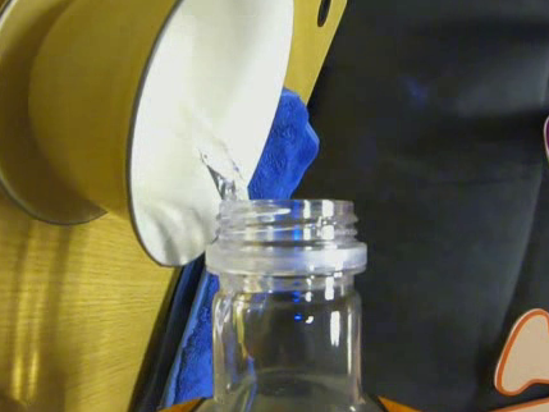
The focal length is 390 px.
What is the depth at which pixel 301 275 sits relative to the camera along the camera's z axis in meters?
0.093

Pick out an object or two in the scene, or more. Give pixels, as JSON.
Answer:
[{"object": "white-lined teacup", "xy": [192, 101]}, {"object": "clear glass water bottle", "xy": [287, 349]}]

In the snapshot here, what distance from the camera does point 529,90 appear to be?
47.4cm

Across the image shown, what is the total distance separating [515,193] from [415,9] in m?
0.360

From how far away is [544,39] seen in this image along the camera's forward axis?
0.428 meters

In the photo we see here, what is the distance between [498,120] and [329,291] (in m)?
0.525

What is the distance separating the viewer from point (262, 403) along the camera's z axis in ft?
0.301

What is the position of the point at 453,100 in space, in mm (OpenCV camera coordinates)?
(265, -188, 519)

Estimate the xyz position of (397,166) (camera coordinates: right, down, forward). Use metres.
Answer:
(0.167, -0.063, 0.512)

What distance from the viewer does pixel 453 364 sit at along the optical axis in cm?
41.6

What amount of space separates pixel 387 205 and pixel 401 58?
27.5 centimetres

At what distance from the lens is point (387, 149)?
52.3cm

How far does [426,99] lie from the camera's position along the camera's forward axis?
0.530 m

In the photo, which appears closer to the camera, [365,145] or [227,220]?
[227,220]

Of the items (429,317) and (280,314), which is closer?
(280,314)

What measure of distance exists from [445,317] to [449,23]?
1.635 ft

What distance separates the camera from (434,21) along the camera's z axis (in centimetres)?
50.1

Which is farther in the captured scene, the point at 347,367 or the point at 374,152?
the point at 374,152
